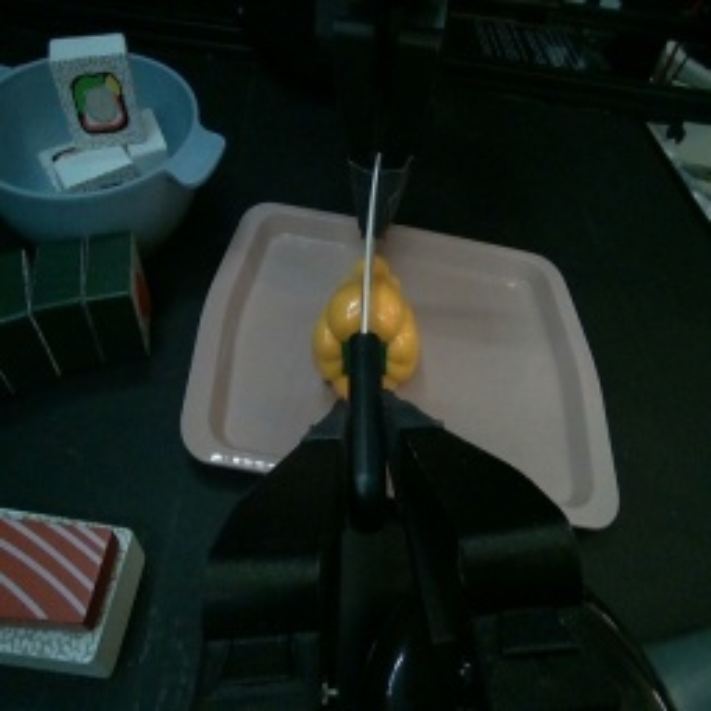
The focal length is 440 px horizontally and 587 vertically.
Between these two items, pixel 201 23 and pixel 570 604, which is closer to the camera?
pixel 570 604

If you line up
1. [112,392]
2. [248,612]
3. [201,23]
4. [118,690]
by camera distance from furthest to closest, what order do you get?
[201,23] > [112,392] > [118,690] > [248,612]

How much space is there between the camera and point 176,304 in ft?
0.814

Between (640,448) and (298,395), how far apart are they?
0.189 meters

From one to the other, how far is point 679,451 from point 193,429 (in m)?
0.258

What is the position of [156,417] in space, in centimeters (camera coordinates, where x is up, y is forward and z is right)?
(-2.2, 21.3, -9.8)

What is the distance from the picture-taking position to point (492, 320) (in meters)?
0.264

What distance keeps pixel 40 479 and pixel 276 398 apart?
109 millimetres

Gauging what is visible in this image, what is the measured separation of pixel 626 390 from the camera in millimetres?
258

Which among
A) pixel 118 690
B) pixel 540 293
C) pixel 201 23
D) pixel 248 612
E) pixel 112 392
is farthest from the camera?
pixel 201 23

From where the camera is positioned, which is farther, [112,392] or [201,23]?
[201,23]

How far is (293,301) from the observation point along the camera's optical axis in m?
0.258

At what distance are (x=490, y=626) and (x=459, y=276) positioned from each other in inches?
8.86

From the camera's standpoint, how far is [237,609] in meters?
0.070

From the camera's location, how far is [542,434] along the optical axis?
23.4 cm

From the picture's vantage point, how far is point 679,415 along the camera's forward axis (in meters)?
0.252

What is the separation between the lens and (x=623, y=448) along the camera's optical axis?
9.42 inches

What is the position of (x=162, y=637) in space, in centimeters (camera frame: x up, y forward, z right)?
(-8.3, 17.1, -7.7)

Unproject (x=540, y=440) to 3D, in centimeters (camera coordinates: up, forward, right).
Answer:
(-3.3, 23.3, 9.8)

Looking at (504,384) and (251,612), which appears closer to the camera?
(251,612)

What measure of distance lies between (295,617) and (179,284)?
0.218 meters

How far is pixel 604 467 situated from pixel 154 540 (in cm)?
21.2

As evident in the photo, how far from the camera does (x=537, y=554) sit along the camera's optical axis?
72 millimetres
